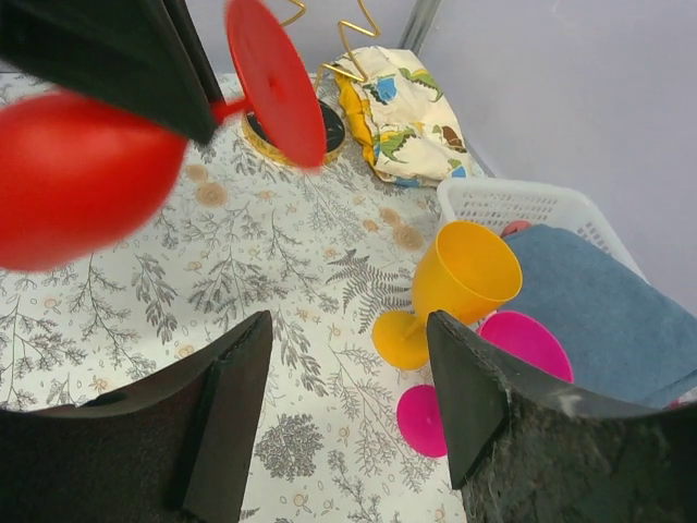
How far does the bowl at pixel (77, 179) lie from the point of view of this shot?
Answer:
182 millimeters
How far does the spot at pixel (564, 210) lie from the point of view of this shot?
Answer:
604 millimeters
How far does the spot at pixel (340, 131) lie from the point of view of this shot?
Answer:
645 millimeters
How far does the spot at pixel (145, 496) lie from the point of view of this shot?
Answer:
64 millimeters
